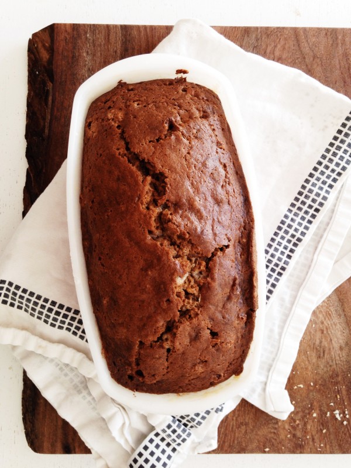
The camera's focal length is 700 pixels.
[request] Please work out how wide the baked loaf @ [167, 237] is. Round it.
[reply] Roughly 12 cm
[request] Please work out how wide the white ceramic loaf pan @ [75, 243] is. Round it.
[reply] Roughly 14 cm
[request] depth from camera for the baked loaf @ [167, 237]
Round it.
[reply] Roughly 50 cm
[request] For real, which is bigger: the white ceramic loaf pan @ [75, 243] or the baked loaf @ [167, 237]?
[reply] The white ceramic loaf pan
